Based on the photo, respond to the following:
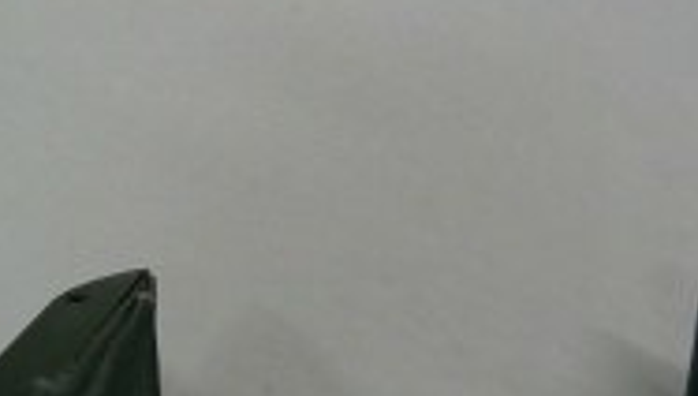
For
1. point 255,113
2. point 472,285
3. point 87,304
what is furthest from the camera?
point 255,113

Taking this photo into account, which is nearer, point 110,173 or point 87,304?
point 87,304

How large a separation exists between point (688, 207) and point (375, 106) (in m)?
0.051

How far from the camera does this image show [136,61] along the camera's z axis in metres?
0.134

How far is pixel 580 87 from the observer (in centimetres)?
14.0

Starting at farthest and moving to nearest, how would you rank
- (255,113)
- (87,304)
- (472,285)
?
(255,113)
(472,285)
(87,304)

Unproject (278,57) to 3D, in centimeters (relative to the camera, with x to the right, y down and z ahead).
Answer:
(-1.1, -2.2, 13.5)

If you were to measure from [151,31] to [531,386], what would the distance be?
0.086 meters

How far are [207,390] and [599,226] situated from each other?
0.061 m

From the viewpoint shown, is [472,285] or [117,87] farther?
[117,87]

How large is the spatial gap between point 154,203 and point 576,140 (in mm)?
68

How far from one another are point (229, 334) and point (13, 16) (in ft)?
0.242

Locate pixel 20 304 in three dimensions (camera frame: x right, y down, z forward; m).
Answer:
(-0.042, 0.014, 0.103)

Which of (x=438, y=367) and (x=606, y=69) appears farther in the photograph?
(x=606, y=69)

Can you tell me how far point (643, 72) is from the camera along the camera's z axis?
14.5 cm

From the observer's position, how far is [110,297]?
8.5cm

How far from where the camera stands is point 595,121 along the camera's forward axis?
13.6cm

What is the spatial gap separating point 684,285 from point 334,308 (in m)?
0.046

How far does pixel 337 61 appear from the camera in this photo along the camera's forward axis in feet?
0.440

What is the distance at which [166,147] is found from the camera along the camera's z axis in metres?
0.122

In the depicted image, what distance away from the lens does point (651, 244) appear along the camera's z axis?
0.109 m

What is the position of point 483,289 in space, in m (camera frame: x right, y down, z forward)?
(0.017, 0.012, 0.104)

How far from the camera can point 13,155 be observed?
0.121 meters
